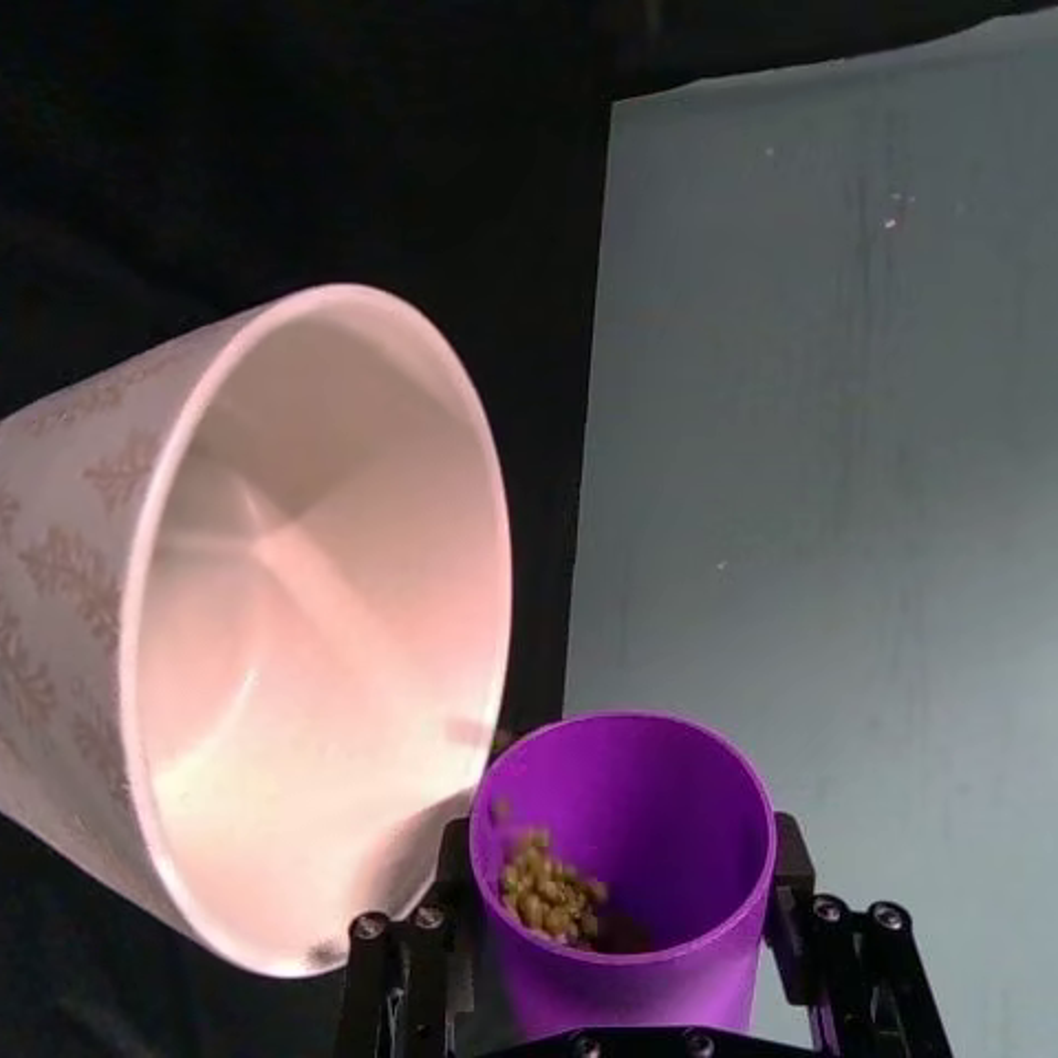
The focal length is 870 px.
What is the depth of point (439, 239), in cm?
35.4
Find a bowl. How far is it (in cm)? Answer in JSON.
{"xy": [300, 620], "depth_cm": 24.1}
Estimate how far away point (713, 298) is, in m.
0.824
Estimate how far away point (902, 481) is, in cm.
74.3
